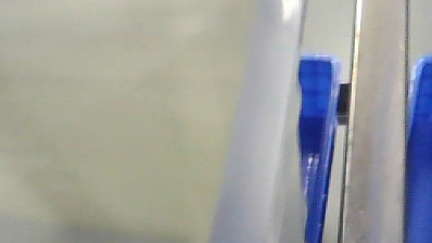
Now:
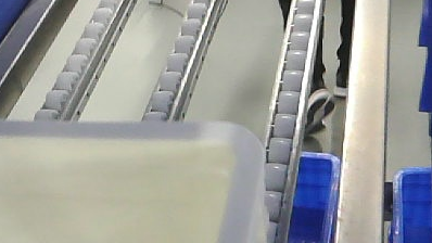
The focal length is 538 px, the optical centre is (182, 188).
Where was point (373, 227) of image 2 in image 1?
[393, 152]
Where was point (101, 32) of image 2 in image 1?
out of view
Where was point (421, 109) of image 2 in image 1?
out of view
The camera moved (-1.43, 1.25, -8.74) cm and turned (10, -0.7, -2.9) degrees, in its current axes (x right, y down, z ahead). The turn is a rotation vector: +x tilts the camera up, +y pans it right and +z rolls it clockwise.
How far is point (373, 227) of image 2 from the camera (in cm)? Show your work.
Same point in image 1: (393, 152)
Lens distortion: small
Without the rotation = (393, 152) rotated by (-10, 0.7, 2.9) degrees = (401, 257)
Parallax in y = 257 − 227 = 30 px
Pixels from centre = 257 − 188 = 69 px
Depth = (focal length × move down − pixels from centre × move ahead) / parallax = (538 × 1.25 − 69 × (-8.74)) / 30 = (672.5 − (-603.06)) / 30 = 1275.56 / 30 = 42.5 cm
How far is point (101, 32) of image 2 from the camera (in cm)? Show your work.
Same point in image 1: out of view, so can't triangulate
Estimated depth ≈ 69.9 cm
